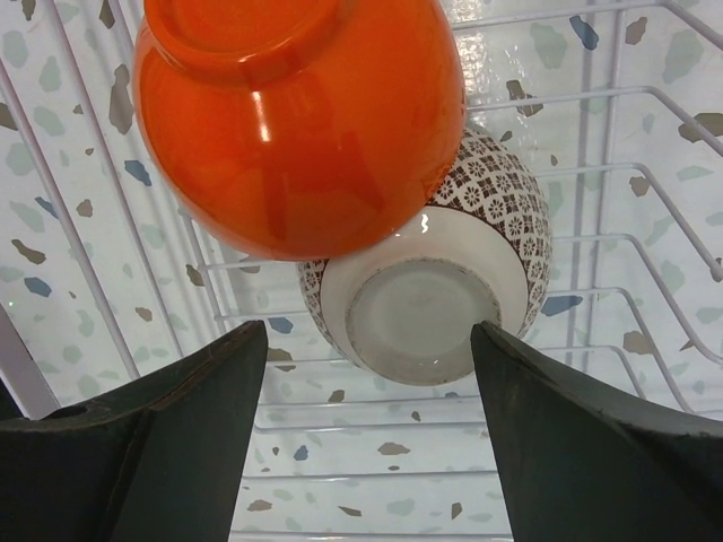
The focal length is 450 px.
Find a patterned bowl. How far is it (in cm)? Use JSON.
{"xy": [398, 304], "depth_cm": 14.7}
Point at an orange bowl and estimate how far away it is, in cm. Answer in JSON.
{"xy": [302, 121], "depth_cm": 11.1}
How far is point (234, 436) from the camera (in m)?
0.118
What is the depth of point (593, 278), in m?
0.233
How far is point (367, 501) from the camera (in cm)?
32.2
